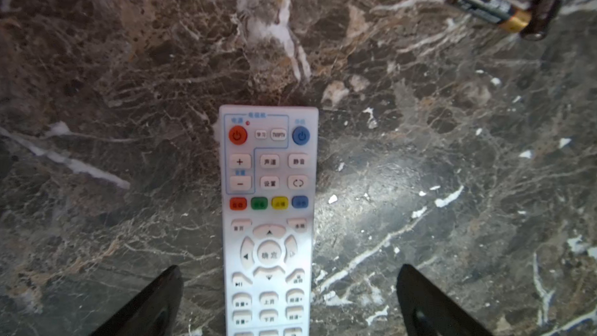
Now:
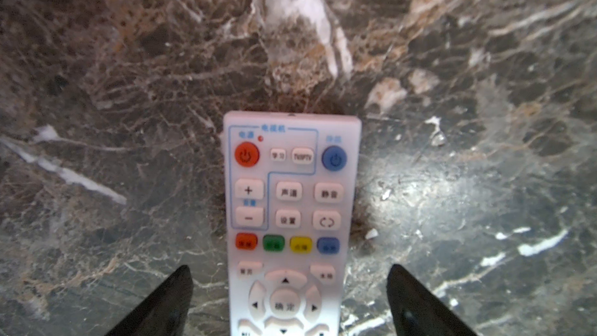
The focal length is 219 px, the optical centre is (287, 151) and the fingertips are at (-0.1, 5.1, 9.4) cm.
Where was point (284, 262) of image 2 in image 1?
[267, 217]
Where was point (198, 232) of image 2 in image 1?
[194, 209]
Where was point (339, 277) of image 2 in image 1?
[310, 227]
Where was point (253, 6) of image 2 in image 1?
[238, 29]
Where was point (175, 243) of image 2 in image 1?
[173, 221]
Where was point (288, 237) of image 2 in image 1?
[270, 197]
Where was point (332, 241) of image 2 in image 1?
[302, 198]
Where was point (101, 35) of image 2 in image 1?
[115, 48]
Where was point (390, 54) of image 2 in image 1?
[335, 64]
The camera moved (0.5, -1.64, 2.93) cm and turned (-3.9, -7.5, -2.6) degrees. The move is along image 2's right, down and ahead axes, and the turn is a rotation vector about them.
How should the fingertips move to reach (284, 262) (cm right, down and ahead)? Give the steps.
In image 1: (267, 217)
Lens distortion: small
Without the rotation = (267, 217) rotated by (3.9, 7.5, 2.6) degrees = (293, 200)
Shift in y = 200 - 262 = -62 px
Pixels from centre = 200 - 151 = 49 px
Depth = (focal length * move down - pixels from centre * move ahead) / shift = (219 * (-1.64) - 49 * 2.93) / (-62) = (-359.16 - 143.57) / (-62) = -502.73 / (-62) = 8.1 cm
Right of the camera ~ -0.1 cm
Down from the camera ~ 3.8 cm
Offset = (right, down, depth) - fingertips = (-0.1, 3.8, 8.1) - (-0.1, 5.1, 9.4) = (0.0, -1.3, -1.3) cm
Between the fingers? maybe
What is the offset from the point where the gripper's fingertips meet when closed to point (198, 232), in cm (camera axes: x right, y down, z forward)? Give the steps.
In image 1: (194, 209)
Lens distortion: small
Without the rotation = (194, 209) rotated by (3.9, 7.5, 2.6) degrees = (225, 188)
Shift in y = 188 - 232 = -44 px
Pixels from centre = 188 - 151 = 37 px
Depth = (focal length * move down - pixels from centre * move ahead) / shift = (219 * (-1.64) - 37 * 2.93) / (-44) = (-359.16 - 108.41) / (-44) = -467.57 / (-44) = 10.6 cm
Right of the camera ~ -4.3 cm
Down from the camera ~ 3.7 cm
Offset = (right, down, depth) - fingertips = (-4.3, 3.7, 10.6) - (-0.1, 5.1, 9.4) = (-4.2, -1.4, 1.2) cm
Between the fingers? no
